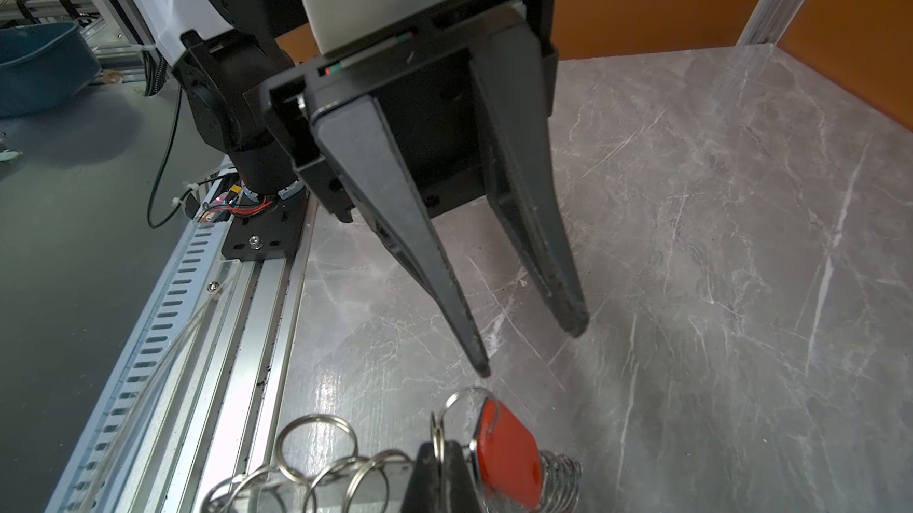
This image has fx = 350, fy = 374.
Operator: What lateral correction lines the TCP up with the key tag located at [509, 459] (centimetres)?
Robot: right by 2.4
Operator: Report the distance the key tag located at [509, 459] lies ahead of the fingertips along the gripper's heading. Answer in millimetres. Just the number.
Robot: 13
